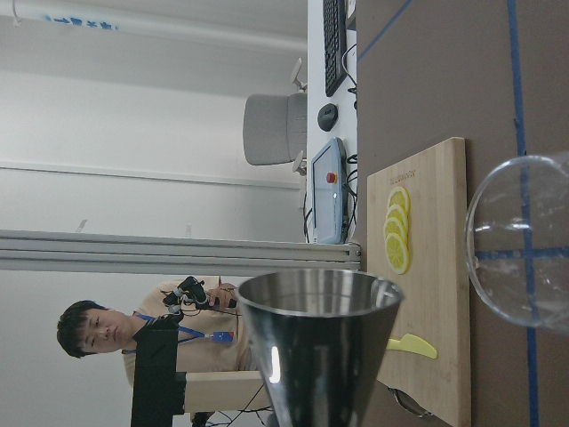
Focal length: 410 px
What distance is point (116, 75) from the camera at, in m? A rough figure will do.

It's roughly 2.63 meters from the lens.

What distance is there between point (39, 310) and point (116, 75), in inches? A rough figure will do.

Approximately 59 inches.

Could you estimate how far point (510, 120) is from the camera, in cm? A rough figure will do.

Roughly 42 centimeters.

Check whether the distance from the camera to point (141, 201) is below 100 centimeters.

nope

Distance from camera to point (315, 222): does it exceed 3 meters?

nope

